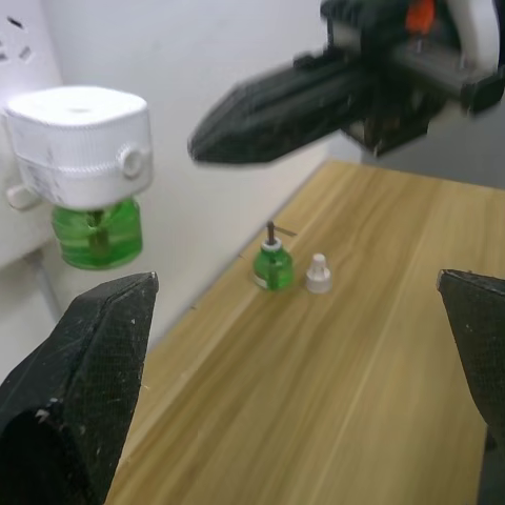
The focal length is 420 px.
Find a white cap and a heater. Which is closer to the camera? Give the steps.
White cap: pixel (320, 274), depth: about 44.3 cm
Heater: pixel (81, 142), depth: about 17.3 cm
Comparison: 17.3 < 44.3
Answer: heater
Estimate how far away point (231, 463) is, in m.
0.311
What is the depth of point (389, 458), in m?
0.304
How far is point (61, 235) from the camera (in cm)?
19.9
